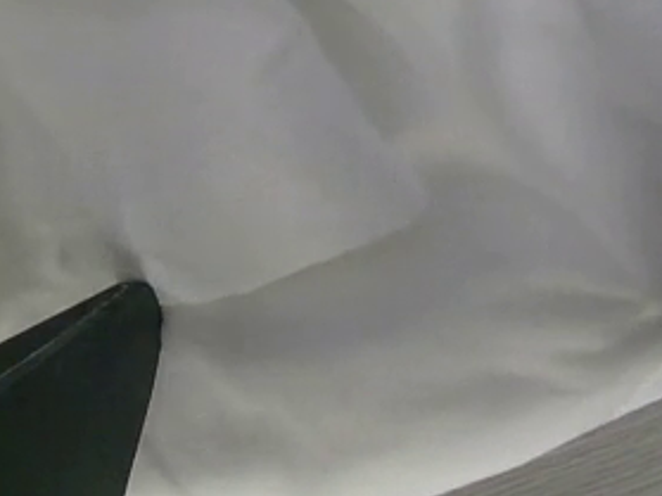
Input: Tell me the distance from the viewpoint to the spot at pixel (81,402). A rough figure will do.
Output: 0.13 m
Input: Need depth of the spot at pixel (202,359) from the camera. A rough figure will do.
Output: 0.16 m
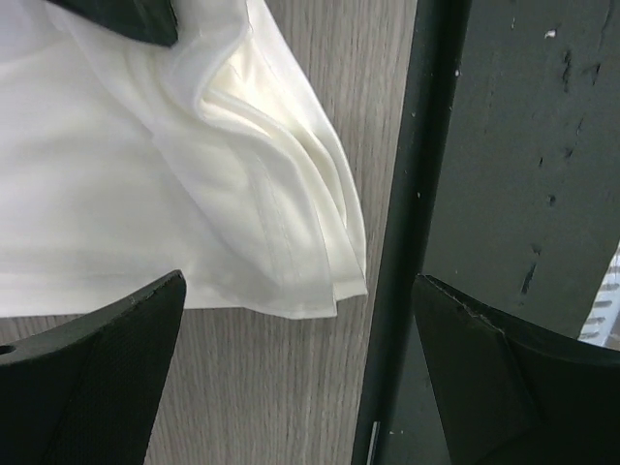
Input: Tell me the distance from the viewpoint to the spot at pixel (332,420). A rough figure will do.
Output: 0.21 m
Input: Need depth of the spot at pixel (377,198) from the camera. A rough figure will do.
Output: 0.16 m
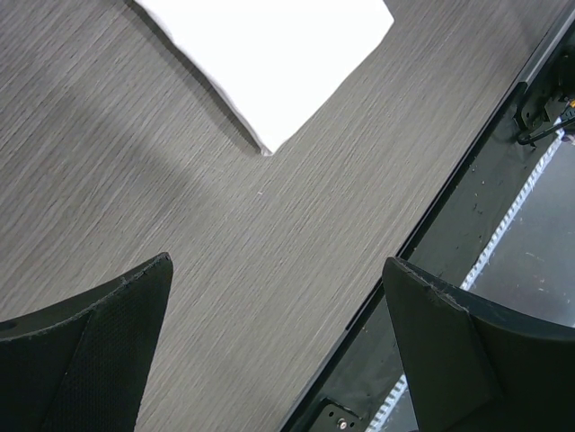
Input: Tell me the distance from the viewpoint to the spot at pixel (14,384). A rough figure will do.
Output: 0.06 m
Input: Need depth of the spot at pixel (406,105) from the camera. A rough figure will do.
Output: 0.36 m
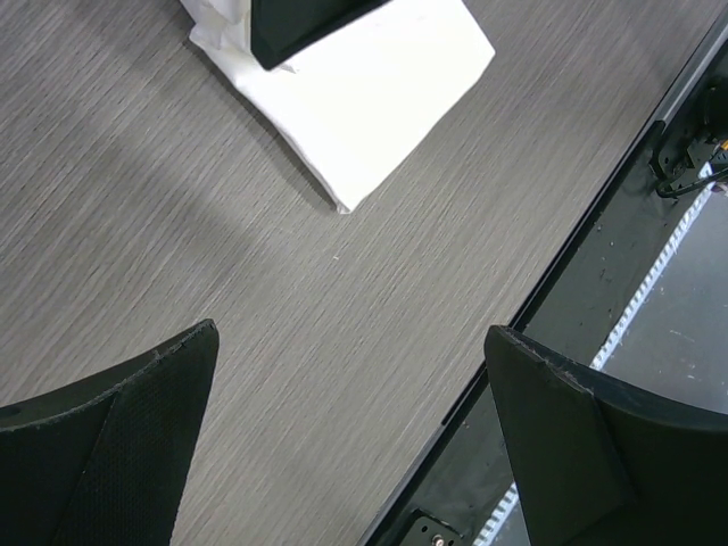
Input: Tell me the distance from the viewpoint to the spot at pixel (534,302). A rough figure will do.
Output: 0.41 m
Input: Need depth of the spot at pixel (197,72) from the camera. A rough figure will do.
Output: 0.26 m
